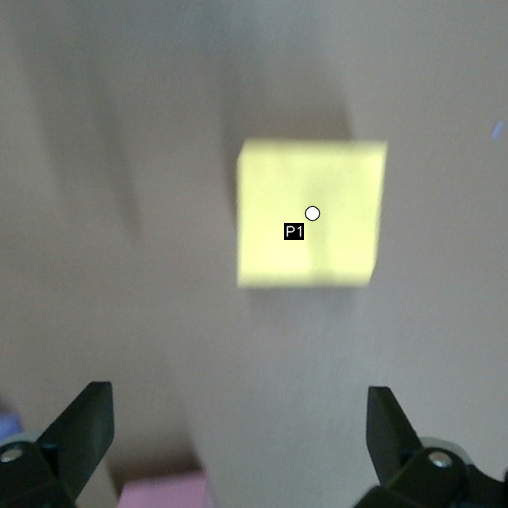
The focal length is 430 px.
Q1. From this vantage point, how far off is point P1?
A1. ~191 mm.

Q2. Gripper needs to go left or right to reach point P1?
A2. Right.

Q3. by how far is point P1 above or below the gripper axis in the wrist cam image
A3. Up by 73 mm.

